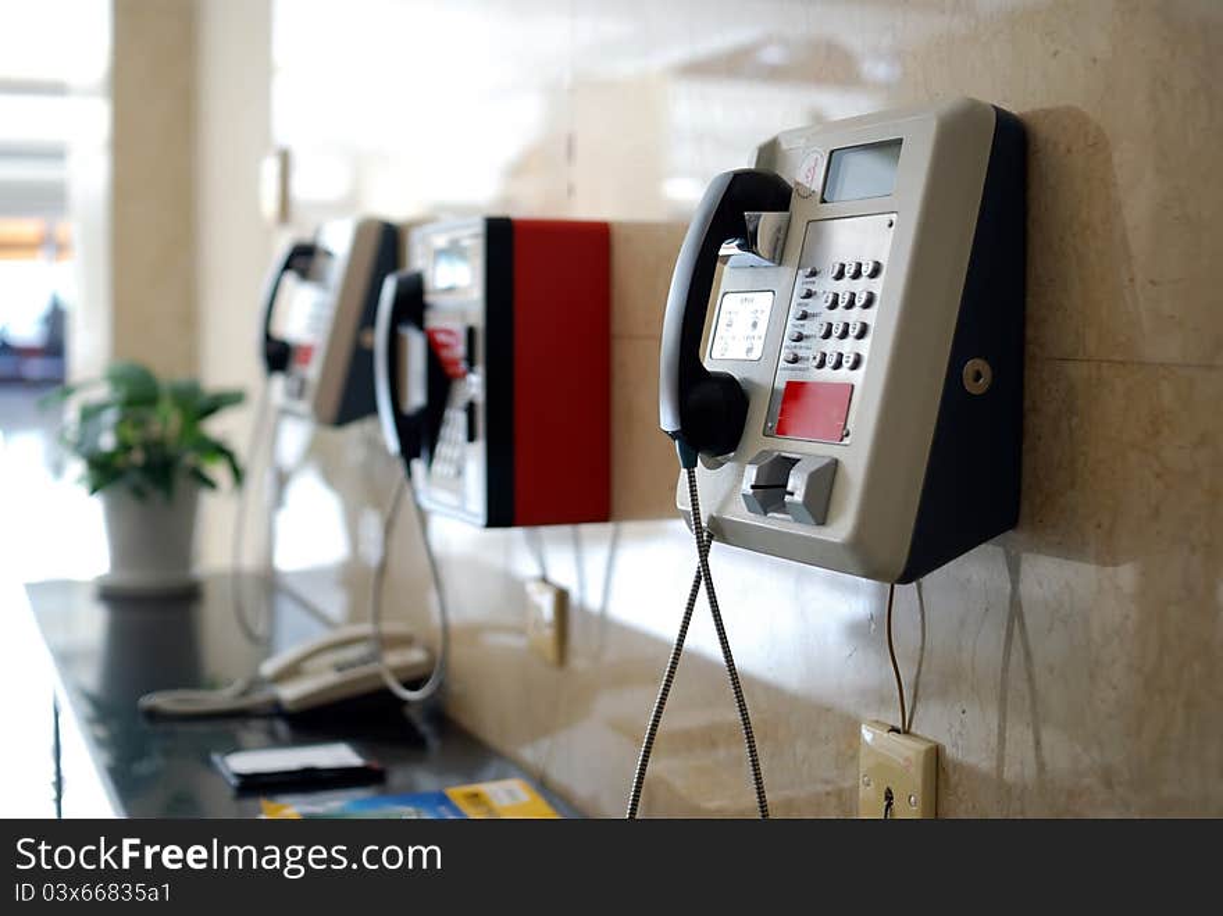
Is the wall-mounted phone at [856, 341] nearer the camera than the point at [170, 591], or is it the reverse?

Closer: the wall-mounted phone at [856, 341]

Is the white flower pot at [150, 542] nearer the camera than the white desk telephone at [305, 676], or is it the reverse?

Closer: the white desk telephone

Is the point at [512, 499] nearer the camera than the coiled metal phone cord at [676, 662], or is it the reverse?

Closer: the coiled metal phone cord at [676, 662]

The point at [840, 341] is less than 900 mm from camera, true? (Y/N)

N

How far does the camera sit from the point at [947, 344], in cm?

About 148.3 cm.

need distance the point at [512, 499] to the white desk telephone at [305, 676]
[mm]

Somewhere around 501 mm.

